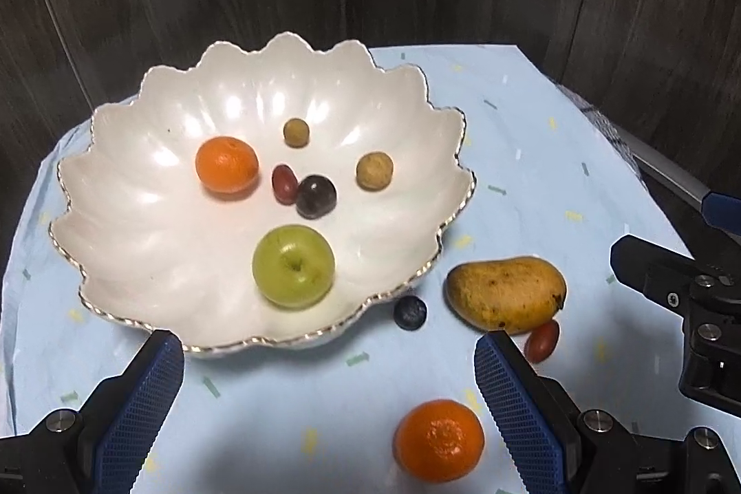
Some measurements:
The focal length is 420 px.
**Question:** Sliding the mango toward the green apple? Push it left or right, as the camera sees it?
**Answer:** left

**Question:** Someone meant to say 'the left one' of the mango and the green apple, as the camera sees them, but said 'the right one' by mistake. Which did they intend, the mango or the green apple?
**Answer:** the green apple

